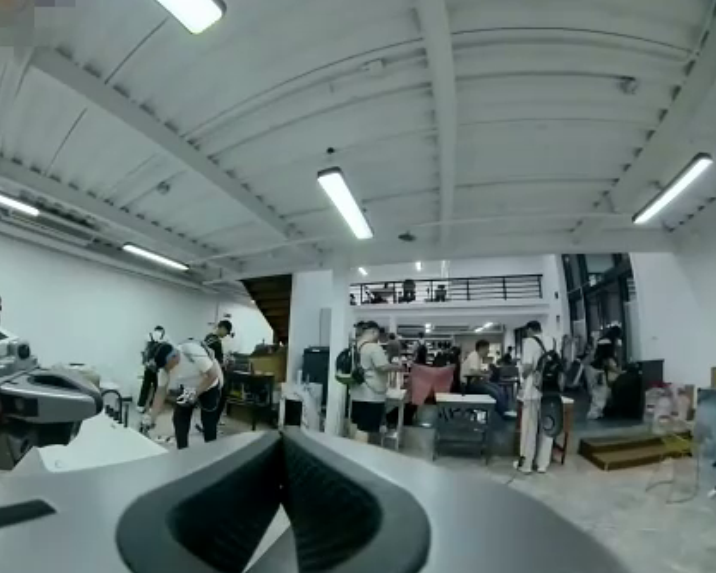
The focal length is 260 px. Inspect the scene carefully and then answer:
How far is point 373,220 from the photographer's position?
3.36m

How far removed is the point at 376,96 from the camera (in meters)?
1.60

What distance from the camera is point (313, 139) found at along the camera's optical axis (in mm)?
1962

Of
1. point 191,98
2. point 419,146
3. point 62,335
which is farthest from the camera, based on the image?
point 62,335

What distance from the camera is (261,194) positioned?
2.65m

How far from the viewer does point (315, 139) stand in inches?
77.32

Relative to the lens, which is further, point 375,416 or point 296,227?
point 296,227

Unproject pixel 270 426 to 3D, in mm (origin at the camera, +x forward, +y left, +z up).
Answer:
(3713, 1345, -2304)

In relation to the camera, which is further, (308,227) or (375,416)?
(308,227)

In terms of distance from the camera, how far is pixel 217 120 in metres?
1.61

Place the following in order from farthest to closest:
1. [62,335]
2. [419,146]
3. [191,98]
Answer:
[62,335]
[419,146]
[191,98]

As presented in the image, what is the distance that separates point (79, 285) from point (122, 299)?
86.5 centimetres

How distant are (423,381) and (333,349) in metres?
1.38

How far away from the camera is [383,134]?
1.95 m

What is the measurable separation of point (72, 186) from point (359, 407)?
4320 millimetres

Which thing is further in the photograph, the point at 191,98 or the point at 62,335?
the point at 62,335

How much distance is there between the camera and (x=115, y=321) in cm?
341.4

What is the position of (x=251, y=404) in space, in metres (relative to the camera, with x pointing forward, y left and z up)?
(3.803, 1.707, -1.980)

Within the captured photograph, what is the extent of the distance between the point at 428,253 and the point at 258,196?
248.0cm

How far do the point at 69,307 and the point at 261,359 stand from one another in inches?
140.40

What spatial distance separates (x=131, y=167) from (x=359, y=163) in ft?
7.37

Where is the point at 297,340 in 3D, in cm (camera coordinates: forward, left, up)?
(437.2, 102.5, -94.6)

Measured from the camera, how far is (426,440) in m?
3.18
